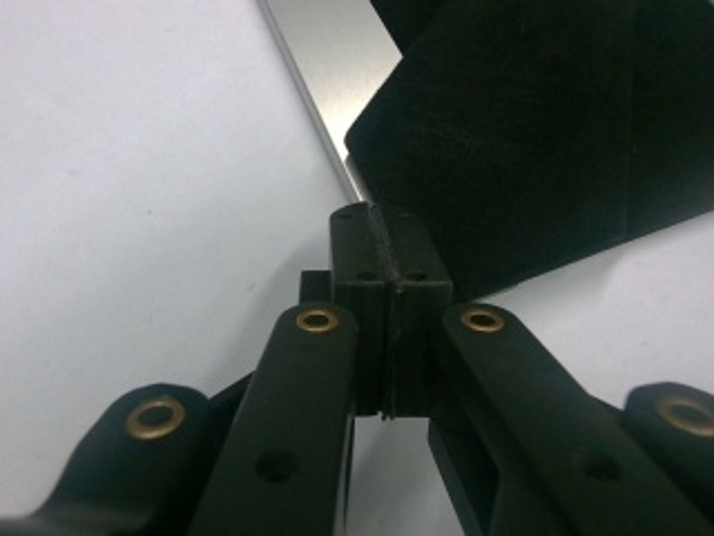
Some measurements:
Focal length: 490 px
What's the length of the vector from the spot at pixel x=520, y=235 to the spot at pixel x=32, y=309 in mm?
About 109 mm.
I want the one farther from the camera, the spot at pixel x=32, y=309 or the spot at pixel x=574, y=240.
The spot at pixel x=574, y=240.
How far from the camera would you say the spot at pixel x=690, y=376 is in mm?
About 108 mm.
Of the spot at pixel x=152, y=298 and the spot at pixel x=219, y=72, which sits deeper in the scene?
The spot at pixel x=219, y=72.
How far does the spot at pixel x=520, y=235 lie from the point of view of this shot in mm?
About 112 mm.
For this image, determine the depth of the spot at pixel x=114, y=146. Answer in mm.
About 121 mm.
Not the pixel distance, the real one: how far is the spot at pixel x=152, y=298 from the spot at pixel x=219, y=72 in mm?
About 69 mm.
